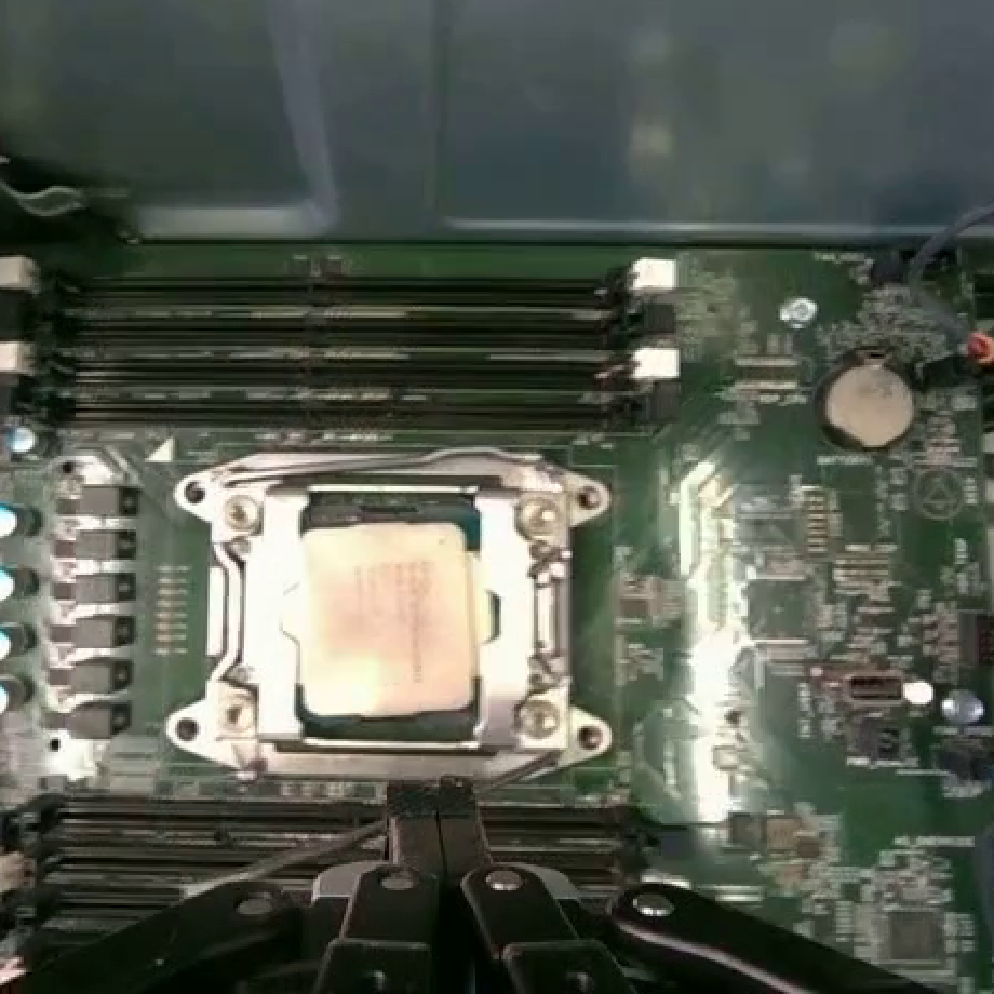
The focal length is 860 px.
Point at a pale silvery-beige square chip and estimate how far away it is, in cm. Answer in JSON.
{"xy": [390, 627], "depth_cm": 19.5}
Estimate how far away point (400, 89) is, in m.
0.149
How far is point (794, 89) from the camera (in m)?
0.146
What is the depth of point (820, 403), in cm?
20.3
